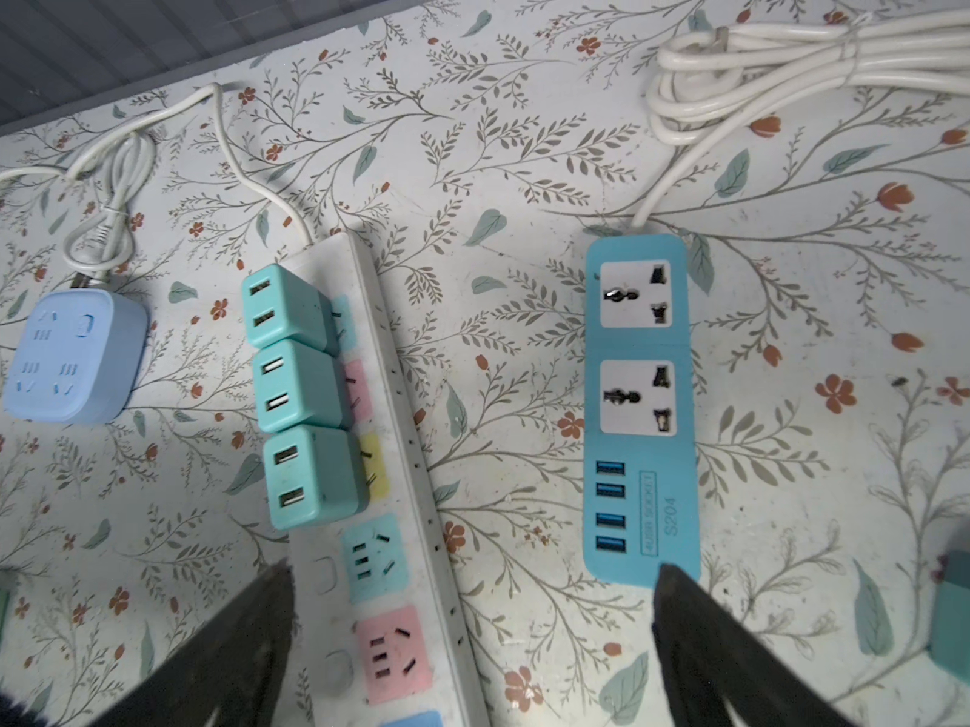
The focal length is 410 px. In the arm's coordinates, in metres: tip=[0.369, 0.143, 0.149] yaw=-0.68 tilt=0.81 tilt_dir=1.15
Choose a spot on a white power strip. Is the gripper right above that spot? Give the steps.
White power strip: at (356, 675)
Where the gripper would land: (538, 533)
Gap right in the picture ≈ -0.089 m
Gap up in the picture ≈ -0.059 m
Picture right, in the arm's axes = (cos(yaw), sin(yaw)) = (cos(-0.68), sin(-0.68)) = (0.778, -0.629)
Picture up, in the arm's axes = (-sin(yaw), cos(yaw)) = (0.629, 0.778)
Move = gap right · picture right + gap up · picture up = -0.089 · (0.778, -0.629) + (-0.059) · (0.629, 0.778) = (-0.106, 0.010) m
New position = tip + move = (0.369, 0.143) + (-0.106, 0.010) = (0.263, 0.153) m
Length of the move = √((-0.106)² + 0.010²) = 0.106 m
Lined up (within 0.02 m)? 0.106 ≥ 0.02, so no
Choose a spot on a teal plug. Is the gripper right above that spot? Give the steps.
Teal plug: at (299, 380)
Where the gripper would land: (538, 533)
Gap right in the picture ≈ -0.101 m
Gap up in the picture ≈ 0.069 m
Picture right, in the arm's axes = (cos(yaw), sin(yaw)) = (cos(-0.68), sin(-0.68)) = (0.778, -0.629)
Picture up, in the arm's axes = (-sin(yaw), cos(yaw)) = (0.629, 0.778)
Move = gap right · picture right + gap up · picture up = -0.101 · (0.778, -0.629) + 0.069 · (0.629, 0.778) = (-0.035, 0.117) m
New position = tip + move = (0.369, 0.143) + (-0.035, 0.117) = (0.334, 0.260) m
Length of the move = √((-0.035)² + 0.117²) = 0.122 m
Lined up (within 0.02 m)? 0.122 ≥ 0.02, so no
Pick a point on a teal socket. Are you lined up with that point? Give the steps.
Teal socket: at (315, 473)
Where the gripper would land: (538, 533)
Gap right in the picture ≈ -0.087 m
Gap up in the picture ≈ 0.028 m
Picture right, in the arm's axes = (cos(yaw), sin(yaw)) = (cos(-0.68), sin(-0.68)) = (0.778, -0.629)
Picture up, in the arm's axes = (-sin(yaw), cos(yaw)) = (0.629, 0.778)
Move = gap right · picture right + gap up · picture up = -0.087 · (0.778, -0.629) + 0.028 · (0.629, 0.778) = (-0.050, 0.077) m
New position = tip + move = (0.369, 0.143) + (-0.050, 0.077) = (0.319, 0.220) m
Length of the move = √((-0.050)² + 0.077²) = 0.092 m
Lined up (within 0.02 m)? 0.092 ≥ 0.02, so no
